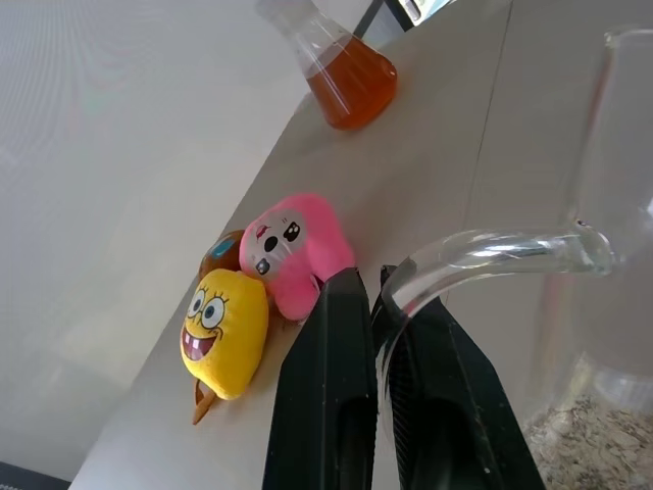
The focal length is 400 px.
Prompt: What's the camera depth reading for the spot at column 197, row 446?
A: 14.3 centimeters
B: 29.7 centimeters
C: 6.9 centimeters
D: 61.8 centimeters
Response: B

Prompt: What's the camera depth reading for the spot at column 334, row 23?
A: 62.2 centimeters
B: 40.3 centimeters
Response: B

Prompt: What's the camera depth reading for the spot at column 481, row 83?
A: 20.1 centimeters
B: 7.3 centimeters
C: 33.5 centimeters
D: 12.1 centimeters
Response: C

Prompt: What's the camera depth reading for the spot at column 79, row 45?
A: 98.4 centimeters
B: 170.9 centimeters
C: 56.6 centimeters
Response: C

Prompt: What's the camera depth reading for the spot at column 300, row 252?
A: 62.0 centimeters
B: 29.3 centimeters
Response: B

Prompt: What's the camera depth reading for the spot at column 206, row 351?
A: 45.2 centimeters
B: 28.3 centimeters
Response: B

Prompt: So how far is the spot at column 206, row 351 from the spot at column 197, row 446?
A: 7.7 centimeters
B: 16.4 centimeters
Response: A

